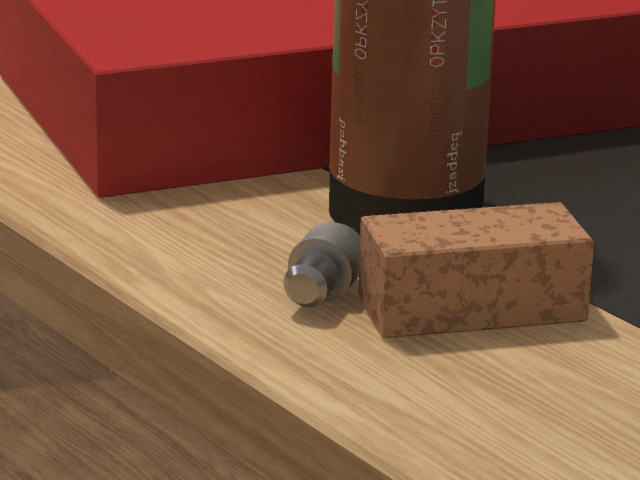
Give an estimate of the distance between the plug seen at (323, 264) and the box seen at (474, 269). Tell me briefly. Around 4.5 cm.
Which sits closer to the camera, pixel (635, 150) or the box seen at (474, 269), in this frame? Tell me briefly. The box seen at (474, 269) is nearer.
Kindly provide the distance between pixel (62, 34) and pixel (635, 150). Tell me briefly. They're about 20.2 cm apart.
